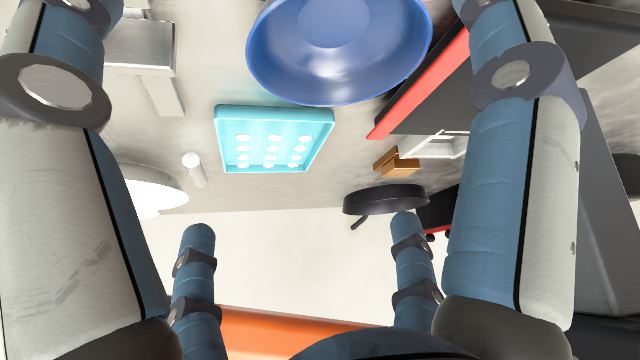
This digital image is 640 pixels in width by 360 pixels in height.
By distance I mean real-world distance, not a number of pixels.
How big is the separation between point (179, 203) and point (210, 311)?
57.9cm

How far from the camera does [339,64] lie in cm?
30.4

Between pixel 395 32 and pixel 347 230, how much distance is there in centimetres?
106.1

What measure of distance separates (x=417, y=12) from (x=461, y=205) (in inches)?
8.45

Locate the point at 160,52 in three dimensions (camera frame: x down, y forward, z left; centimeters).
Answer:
(-9.6, 22.6, 12.0)

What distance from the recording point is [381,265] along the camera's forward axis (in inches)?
49.51

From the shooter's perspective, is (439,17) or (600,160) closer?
(439,17)

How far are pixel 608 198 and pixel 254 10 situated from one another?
39.5cm

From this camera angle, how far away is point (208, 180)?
0.68 meters

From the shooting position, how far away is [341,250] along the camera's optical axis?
1236 millimetres

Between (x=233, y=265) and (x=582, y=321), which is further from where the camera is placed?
(x=233, y=265)

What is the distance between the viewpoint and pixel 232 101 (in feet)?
1.24

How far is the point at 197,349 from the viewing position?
10.2 centimetres

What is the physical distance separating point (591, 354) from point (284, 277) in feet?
3.24

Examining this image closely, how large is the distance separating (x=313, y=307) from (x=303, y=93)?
3.340 ft

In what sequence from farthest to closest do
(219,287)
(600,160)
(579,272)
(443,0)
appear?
(219,287) > (600,160) > (579,272) > (443,0)

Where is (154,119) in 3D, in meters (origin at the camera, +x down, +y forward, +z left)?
(-0.081, 0.402, 0.222)

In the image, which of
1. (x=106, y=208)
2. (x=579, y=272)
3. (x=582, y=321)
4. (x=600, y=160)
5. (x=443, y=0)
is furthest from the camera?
(x=600, y=160)

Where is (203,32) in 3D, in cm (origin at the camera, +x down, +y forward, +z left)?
(-13.1, 26.6, 10.4)

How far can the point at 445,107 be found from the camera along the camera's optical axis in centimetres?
37.9

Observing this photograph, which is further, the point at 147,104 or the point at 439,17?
the point at 147,104

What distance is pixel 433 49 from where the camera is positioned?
0.30 metres

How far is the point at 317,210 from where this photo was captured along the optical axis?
1.26 meters
